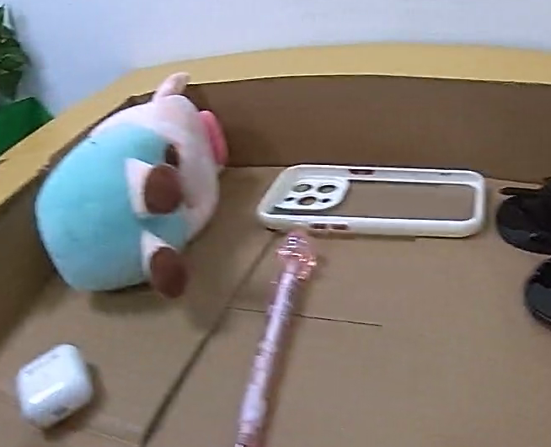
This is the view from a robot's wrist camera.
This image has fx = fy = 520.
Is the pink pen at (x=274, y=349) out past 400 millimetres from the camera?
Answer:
no
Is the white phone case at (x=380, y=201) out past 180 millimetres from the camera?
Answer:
yes
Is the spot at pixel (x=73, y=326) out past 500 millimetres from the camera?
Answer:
no
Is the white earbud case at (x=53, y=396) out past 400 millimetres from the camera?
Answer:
no
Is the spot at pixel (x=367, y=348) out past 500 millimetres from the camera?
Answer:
no
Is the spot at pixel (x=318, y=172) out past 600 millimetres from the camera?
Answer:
no
